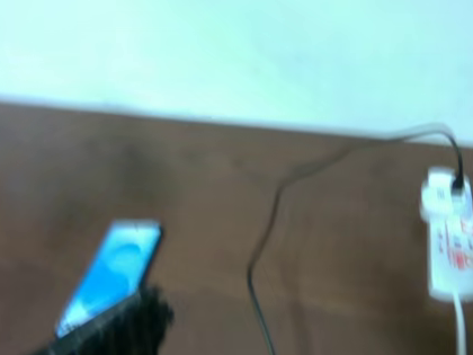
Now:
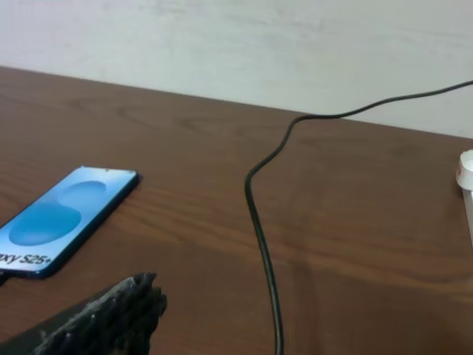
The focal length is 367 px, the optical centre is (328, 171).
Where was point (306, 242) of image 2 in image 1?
[300, 284]
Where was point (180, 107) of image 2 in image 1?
[182, 137]
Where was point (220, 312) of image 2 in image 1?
out of view
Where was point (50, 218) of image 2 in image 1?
[106, 286]
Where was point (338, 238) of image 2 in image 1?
[324, 277]
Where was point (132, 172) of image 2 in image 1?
[156, 228]
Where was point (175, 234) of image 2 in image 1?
[201, 287]
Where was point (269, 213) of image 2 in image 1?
[270, 257]
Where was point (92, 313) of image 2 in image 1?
on the gripper
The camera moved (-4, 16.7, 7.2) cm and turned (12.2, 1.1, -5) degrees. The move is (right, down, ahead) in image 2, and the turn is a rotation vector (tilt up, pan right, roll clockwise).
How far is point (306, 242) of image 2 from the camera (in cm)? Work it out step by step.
Same point in image 1: (300, 284)
Lens distortion: small
Without the rotation = (300, 284) rotated by (-12.2, -1.1, 5) degrees = (276, 374)
Shift in y = 374 - 242 = 132 px
Pixels from centre = 374 - 171 = 203 px
Depth = (focal length · move down - pixels from centre · move ahead) / shift = (367 · 16.7 - 203 · 7.2) / 132 = (6128.9 - 1461.6) / 132 = 4667.3 / 132 = 35.4 cm
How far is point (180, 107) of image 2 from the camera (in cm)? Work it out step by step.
Same point in image 1: (182, 137)
Lens distortion: small
Without the rotation = (182, 137) rotated by (-12.2, -1.1, 5) degrees = (174, 202)
Shift in y = 202 - 107 = 95 px
Pixels from centre = 202 - 171 = 31 px
Depth = (focal length · move down - pixels from centre · move ahead) / shift = (367 · 16.7 - 31 · 7.2) / 95 = (6128.9 - 223.2) / 95 = 5905.7 / 95 = 62.2 cm
